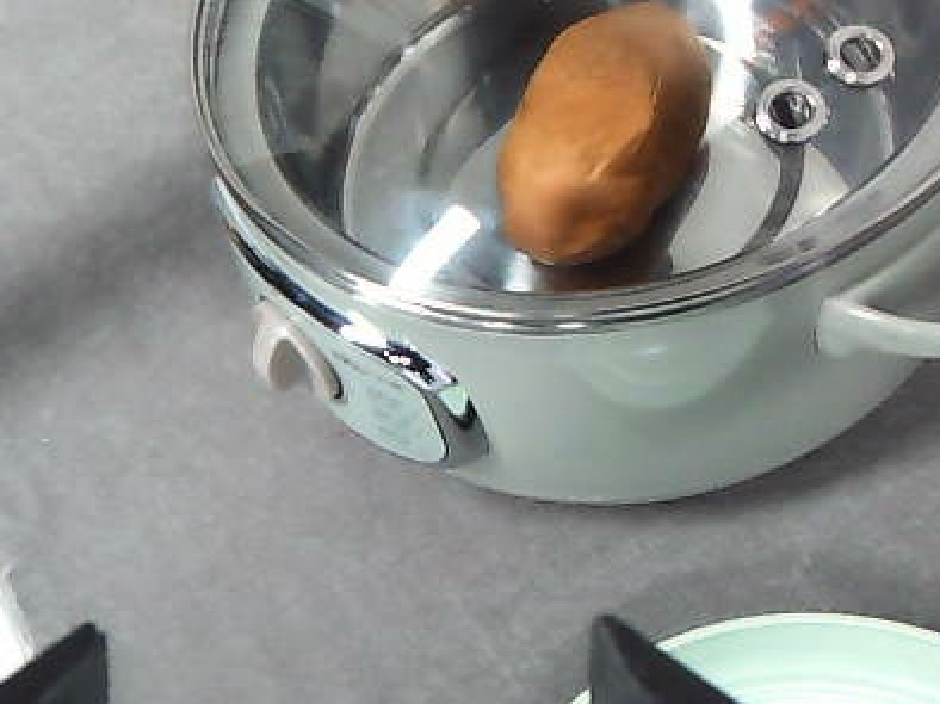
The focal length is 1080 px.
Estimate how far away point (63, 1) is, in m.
0.584
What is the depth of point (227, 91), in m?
0.345
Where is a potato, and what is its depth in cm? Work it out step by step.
Pixel: (602, 144)
Edge pixels: (554, 264), (658, 5)
Size in pixels = √((658 - 554)² + (264 - 5)²) = 279 px
Actual size ≈ 8.9 cm
Distance from the camera = focal length · actual size / size in pixels = 1080 · 8.9 / 279 = 34.5 cm
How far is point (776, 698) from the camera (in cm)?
33.1
